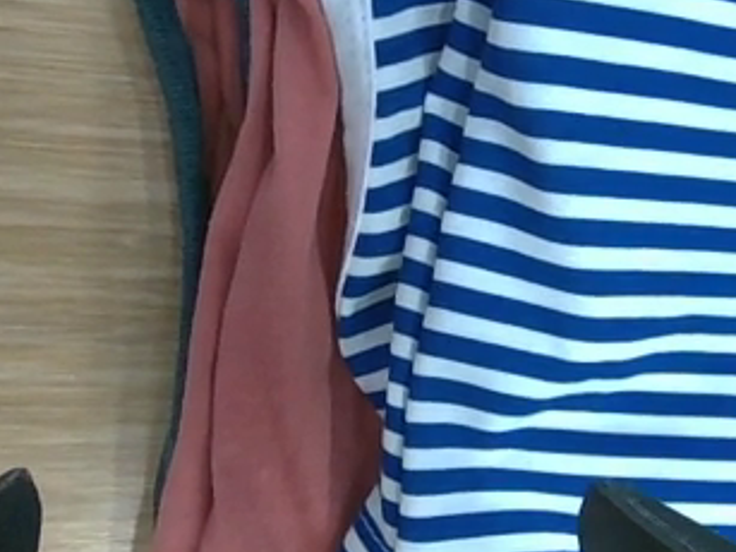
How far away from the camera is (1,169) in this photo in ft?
0.69

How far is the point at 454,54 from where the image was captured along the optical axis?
0.19 m

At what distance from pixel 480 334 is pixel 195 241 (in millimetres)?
71

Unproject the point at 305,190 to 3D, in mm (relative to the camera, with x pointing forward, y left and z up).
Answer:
(201, 13, 17)

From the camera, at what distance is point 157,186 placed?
0.22 m

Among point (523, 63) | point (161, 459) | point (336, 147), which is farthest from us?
point (161, 459)

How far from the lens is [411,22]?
18.9 centimetres

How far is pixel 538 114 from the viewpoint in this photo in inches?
7.04

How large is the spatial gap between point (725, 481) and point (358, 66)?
12.1cm

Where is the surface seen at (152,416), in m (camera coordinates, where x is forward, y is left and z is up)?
(0.222, 0.052, -0.034)

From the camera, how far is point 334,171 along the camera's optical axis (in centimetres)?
20.3

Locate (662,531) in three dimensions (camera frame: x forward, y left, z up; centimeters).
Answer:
(11.7, -3.7, -3.2)

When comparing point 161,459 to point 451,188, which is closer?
point 451,188

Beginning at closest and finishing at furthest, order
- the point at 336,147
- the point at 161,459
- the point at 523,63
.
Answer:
1. the point at 523,63
2. the point at 336,147
3. the point at 161,459

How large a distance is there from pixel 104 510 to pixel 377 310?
82mm

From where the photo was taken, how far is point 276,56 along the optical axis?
7.85 inches

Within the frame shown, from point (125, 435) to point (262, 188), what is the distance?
6.9 cm

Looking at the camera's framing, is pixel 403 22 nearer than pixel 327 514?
Yes

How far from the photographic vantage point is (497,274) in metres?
0.19

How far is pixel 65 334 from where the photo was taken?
215mm

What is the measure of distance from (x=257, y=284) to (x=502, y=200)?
55 mm

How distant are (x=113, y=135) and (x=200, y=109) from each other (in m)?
0.02

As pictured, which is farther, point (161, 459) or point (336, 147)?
point (161, 459)
